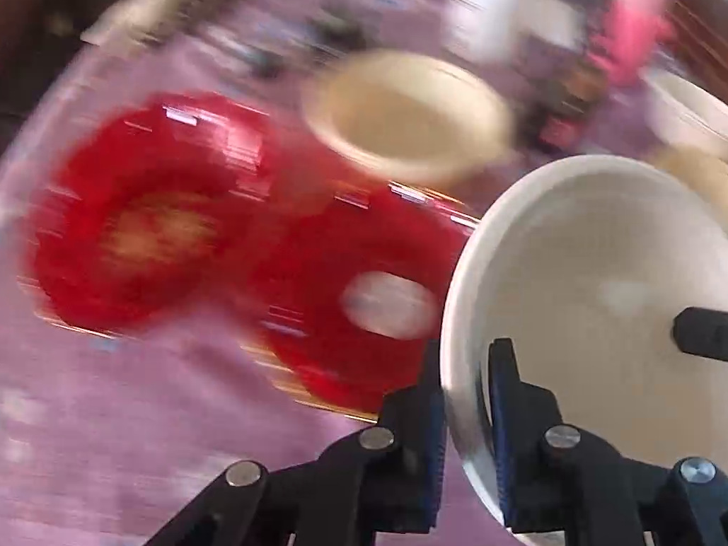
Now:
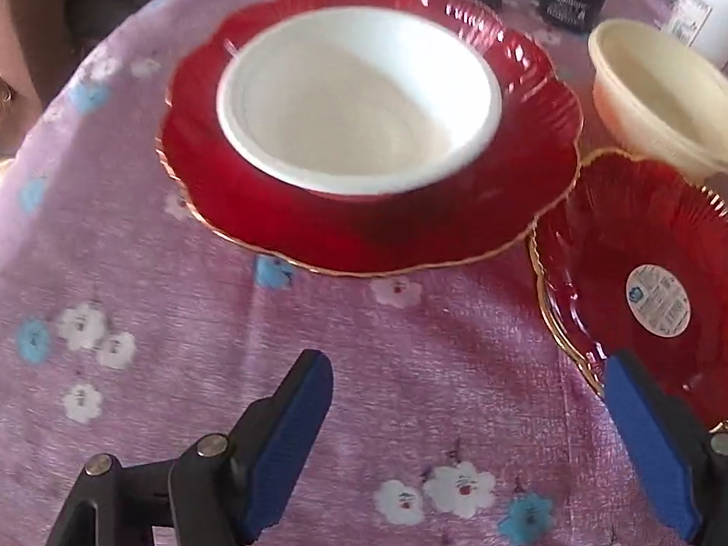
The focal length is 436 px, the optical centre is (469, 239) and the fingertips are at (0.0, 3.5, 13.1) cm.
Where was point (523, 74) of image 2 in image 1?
[247, 151]
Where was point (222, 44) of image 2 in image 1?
[51, 186]
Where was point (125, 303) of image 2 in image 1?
[33, 382]
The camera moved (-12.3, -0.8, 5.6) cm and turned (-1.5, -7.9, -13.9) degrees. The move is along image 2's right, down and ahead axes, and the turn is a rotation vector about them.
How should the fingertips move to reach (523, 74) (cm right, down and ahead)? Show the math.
Same point in image 1: (247, 151)
Lens distortion: too large to triangulate
Depth by eye ≈ 23.0 cm
Right of the camera ≈ 3.1 cm
Down from the camera ≈ -9.2 cm
Offset = (right, down, depth) - fingertips = (3.1, -9.2, 23.0) - (0.0, 3.5, 13.1) = (3.1, -12.7, 9.9) cm
Is that point where the fingertips would close? no
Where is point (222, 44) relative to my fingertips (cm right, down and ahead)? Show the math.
Same point in image 1: (51, 186)
Lens distortion: too large to triangulate
Depth by eye ≈ 18.7 cm
Right of the camera ≈ -13.1 cm
Down from the camera ≈ -10.4 cm
Offset = (right, down, depth) - fingertips = (-13.1, -10.4, 18.7) - (0.0, 3.5, 13.1) = (-13.1, -13.9, 5.6) cm
Is that point where the fingertips would close? no
